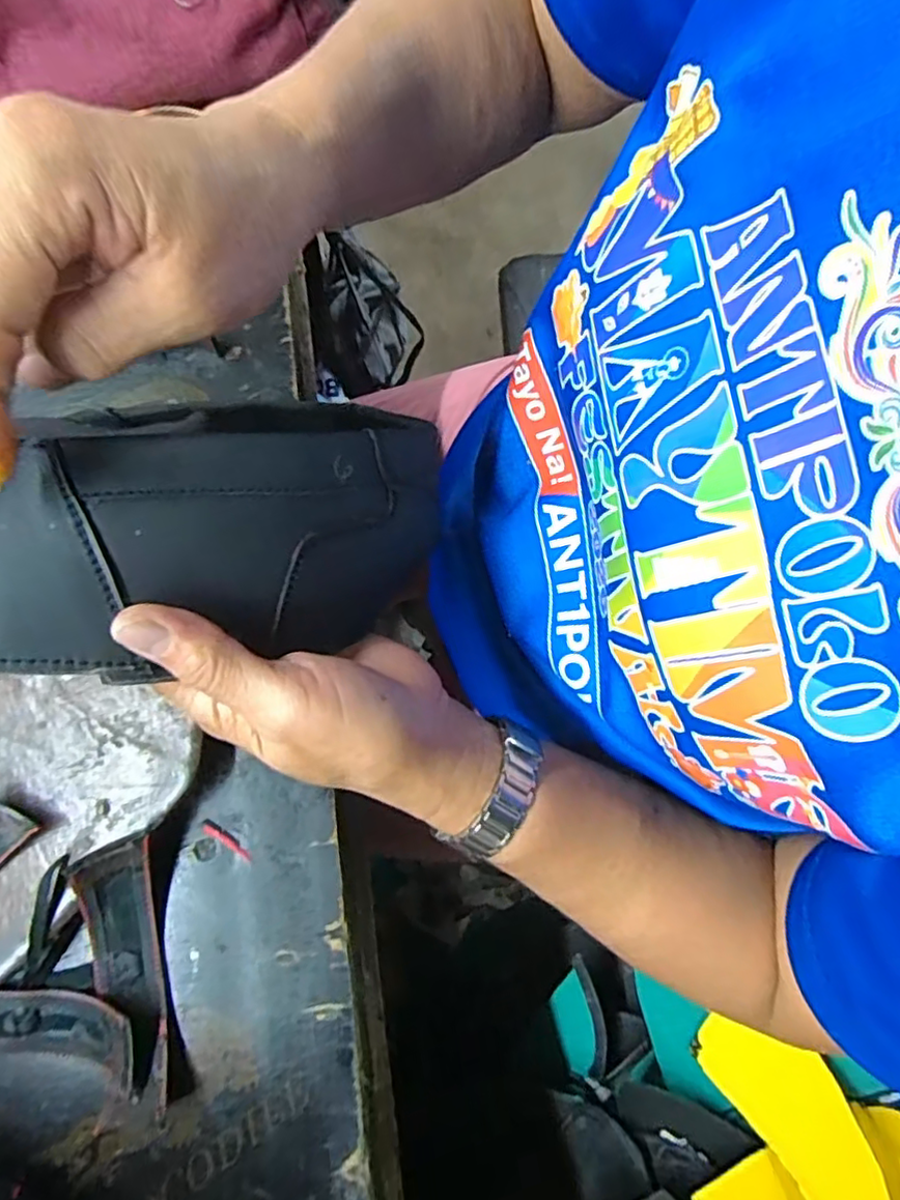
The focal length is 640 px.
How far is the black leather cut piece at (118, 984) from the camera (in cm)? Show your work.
Opposite edges: (117, 843), (156, 1115)
Physical size ≈ 12.7 cm
Size in the image = √((156 - 117)² + (1115 - 843)²) = 275 px
Depth = focal length · physical size / size in the image = 640 · 12.7 / 275 = 29.6 cm
